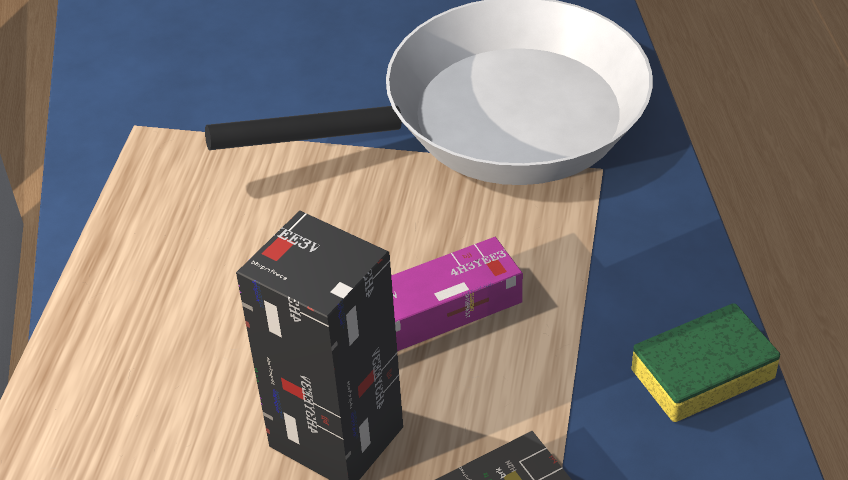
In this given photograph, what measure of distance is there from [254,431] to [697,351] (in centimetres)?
33.9

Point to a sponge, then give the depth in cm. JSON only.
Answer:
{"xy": [704, 362], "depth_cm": 107.7}

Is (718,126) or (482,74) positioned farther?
(718,126)

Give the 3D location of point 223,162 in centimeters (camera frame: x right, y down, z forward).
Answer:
(-18.1, -7.0, 129.7)

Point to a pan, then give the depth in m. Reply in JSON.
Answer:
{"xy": [494, 93], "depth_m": 1.344}

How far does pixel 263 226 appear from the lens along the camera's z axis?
123.7cm

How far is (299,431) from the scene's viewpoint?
102.7 centimetres

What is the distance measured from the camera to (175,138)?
1.323m

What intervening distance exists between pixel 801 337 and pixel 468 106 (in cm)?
103.9

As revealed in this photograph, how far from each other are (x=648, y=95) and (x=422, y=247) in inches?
9.75

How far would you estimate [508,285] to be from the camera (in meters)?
1.140

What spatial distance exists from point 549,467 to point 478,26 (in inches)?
20.21

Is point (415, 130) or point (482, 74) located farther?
point (482, 74)

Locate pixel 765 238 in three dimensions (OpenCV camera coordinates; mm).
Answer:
(554, -2, 2333)

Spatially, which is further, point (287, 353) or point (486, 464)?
point (486, 464)

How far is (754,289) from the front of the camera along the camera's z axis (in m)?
2.255

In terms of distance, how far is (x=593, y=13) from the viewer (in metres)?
1.357

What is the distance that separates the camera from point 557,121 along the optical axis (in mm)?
1313

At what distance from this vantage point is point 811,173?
7.992 feet
